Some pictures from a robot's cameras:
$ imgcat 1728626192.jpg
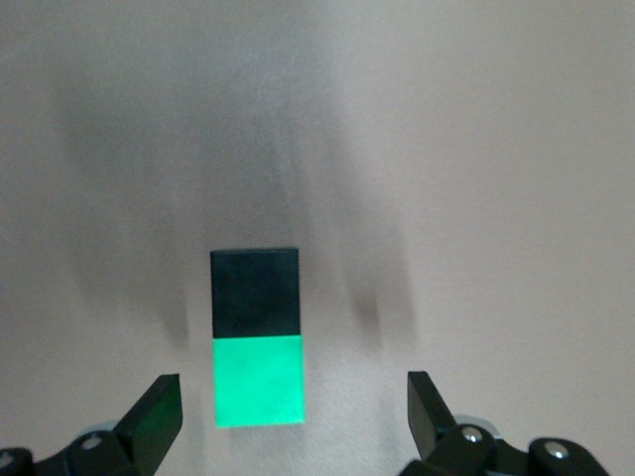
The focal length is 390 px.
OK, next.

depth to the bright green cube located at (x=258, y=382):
0.14 m.
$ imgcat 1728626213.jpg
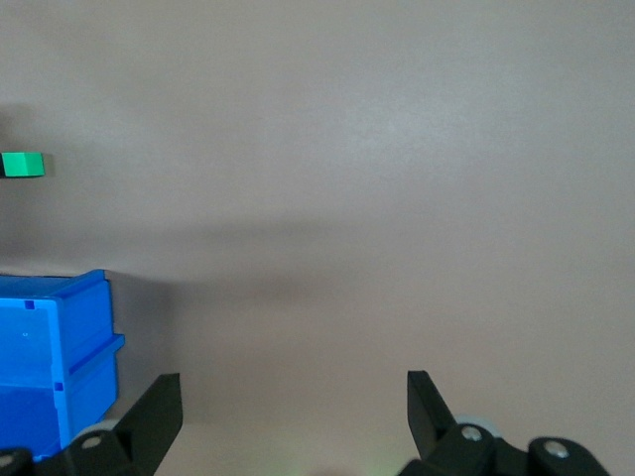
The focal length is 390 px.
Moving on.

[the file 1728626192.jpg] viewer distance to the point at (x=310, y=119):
0.19 m.
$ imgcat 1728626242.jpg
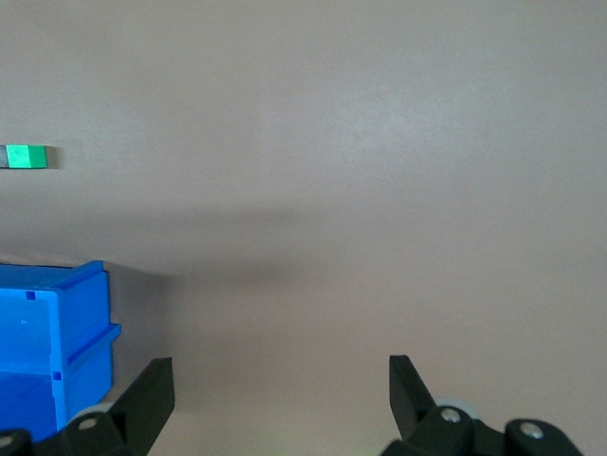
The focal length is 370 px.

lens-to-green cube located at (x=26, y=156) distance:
0.56 m.
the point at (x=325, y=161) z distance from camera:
0.58 m.
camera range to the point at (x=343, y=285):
0.61 m.
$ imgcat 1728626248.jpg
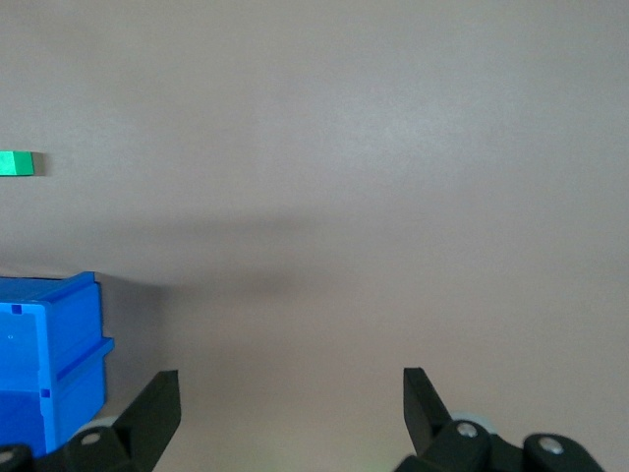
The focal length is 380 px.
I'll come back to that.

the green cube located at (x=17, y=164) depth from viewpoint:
0.56 m.
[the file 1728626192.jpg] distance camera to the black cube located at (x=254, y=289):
0.14 m.
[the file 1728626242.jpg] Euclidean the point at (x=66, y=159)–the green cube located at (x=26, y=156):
0.05 m.
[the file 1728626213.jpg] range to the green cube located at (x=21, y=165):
0.57 m.
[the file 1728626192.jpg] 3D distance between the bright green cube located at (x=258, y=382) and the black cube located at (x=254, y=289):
0.04 m.
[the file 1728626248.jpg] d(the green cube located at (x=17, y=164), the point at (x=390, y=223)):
0.57 m.
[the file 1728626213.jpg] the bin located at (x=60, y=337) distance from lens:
0.51 m.
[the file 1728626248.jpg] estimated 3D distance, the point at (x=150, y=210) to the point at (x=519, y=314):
0.61 m.
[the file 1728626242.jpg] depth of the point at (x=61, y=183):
0.61 m.
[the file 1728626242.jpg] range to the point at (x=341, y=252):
0.60 m.
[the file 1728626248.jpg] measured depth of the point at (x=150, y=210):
0.60 m.
